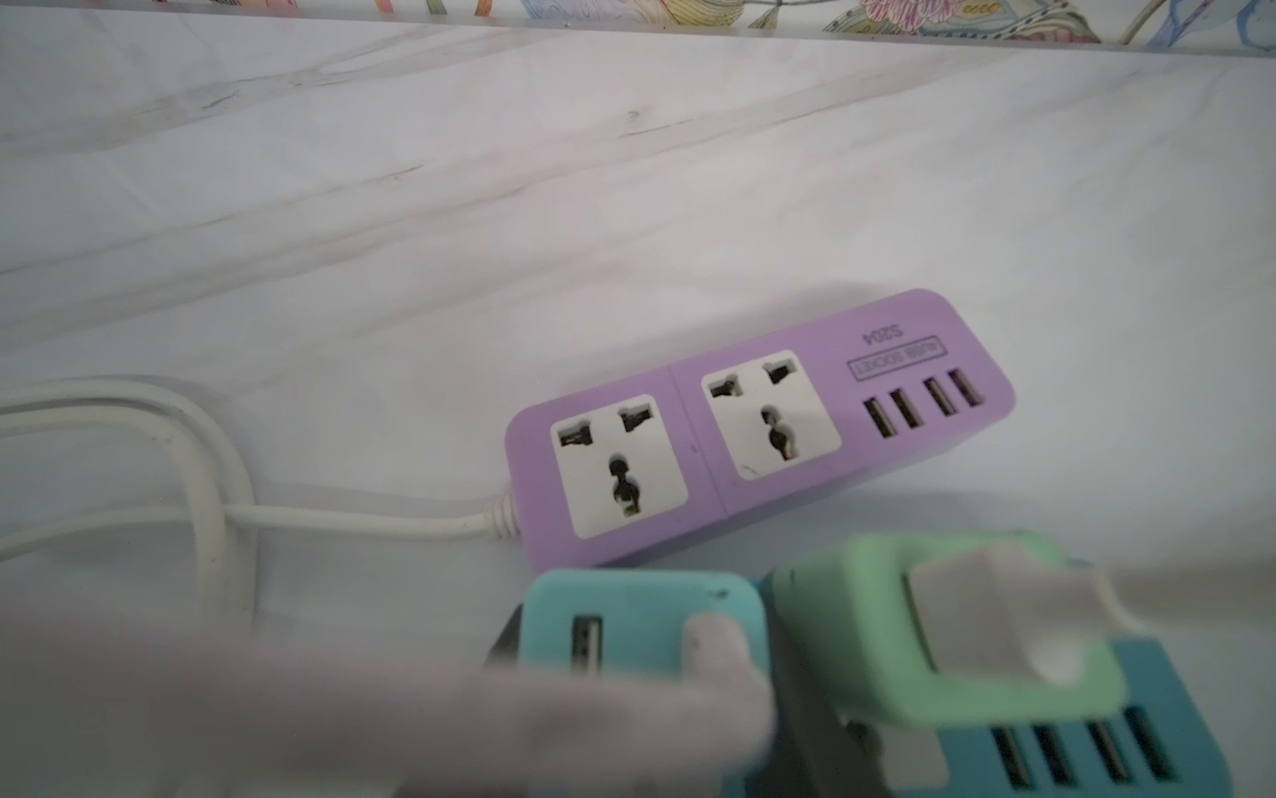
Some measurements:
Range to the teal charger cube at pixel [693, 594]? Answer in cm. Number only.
7.0
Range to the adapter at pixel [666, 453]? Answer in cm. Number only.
11.9
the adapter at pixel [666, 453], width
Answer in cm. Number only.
4.3
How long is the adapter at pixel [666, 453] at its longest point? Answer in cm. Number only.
14.2
